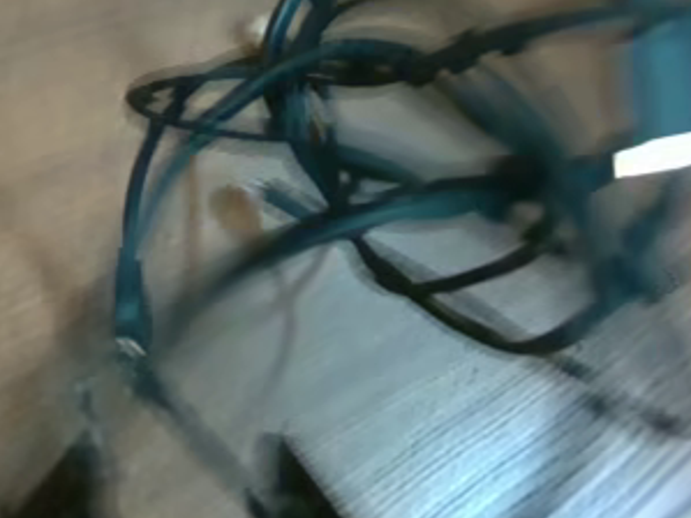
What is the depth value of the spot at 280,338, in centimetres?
32.9 centimeters.
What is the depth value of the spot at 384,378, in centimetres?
35.9 centimeters.
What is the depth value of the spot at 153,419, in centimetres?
29.5 centimeters.
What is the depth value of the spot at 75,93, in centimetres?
28.4 centimeters.
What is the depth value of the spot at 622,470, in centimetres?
44.1 centimeters.
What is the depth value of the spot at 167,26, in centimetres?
30.9 centimeters.
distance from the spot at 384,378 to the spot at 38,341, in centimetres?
16.0 centimeters.
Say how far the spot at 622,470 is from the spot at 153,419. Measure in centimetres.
26.7 centimeters.
